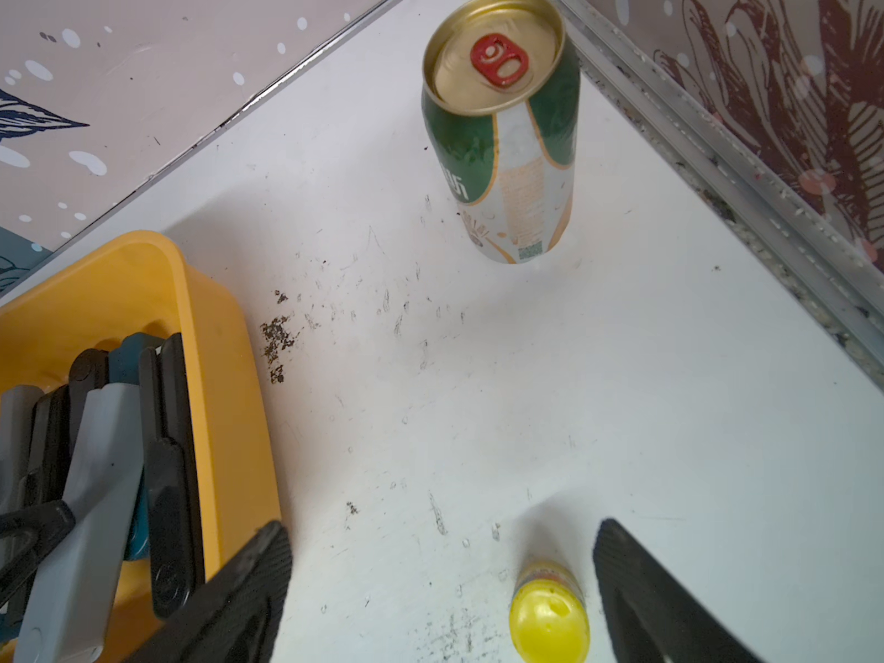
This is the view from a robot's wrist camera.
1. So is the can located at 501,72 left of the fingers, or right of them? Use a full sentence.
In this image, the can located at 501,72 sits on the gripper's right.
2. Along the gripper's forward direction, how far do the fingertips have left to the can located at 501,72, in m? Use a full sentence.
For the fingertips to be even with the can located at 501,72, the arm must advance 0.100 m.
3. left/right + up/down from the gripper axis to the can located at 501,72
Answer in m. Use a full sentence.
Aligning the claw with the can located at 501,72 in the gripper's own frame takes 0.020 m right and 0.105 m up.
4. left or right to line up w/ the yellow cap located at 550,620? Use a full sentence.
For alignment with the yellow cap located at 550,620, the direction of travel is right.
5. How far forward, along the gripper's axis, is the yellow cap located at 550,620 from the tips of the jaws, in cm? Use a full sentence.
Along the gripper's pointing direction, the yellow cap located at 550,620 lies ahead of the fingertips by 2.7 cm.
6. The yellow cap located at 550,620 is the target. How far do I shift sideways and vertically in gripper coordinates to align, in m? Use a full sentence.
Aligning the claw with the yellow cap located at 550,620 in the gripper's frame takes 0.044 m right and 0.086 m down.
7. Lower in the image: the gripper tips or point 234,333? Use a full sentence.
In the image, the gripper tips appear lower than point 234,333.
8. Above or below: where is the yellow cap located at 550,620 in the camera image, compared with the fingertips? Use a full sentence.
The yellow cap located at 550,620 appears below the fingertips in the camera image.
